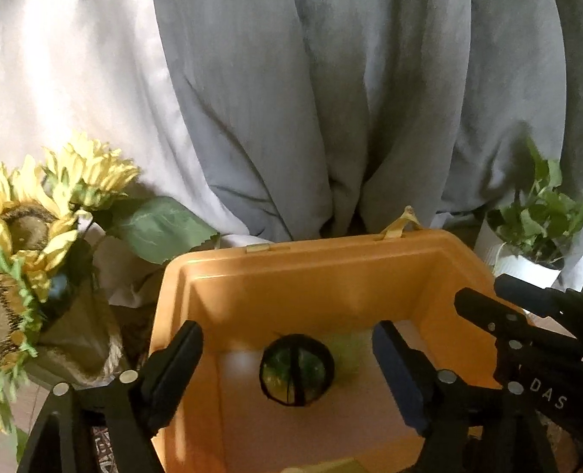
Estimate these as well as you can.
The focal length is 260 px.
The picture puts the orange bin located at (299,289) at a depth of 24.1 centimeters.
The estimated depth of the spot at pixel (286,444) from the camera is 19.5 centimeters.
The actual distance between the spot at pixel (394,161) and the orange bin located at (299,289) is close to 17.2 centimeters.
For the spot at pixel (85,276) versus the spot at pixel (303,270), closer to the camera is the spot at pixel (85,276).
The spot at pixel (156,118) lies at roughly 24.4 centimeters from the camera.
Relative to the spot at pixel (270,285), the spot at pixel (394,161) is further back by 3.5 centimeters.
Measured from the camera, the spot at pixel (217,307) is 23.3 centimeters away.
